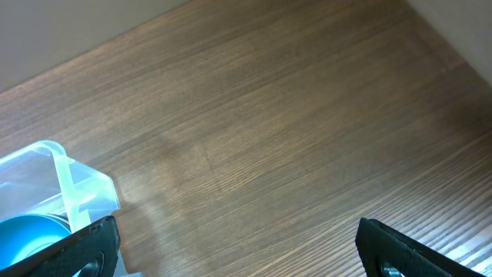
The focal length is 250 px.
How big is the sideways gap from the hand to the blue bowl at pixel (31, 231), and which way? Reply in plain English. For the blue bowl: 30.2 cm to the left.
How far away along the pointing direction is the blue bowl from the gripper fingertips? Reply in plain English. 18.9 cm ahead.
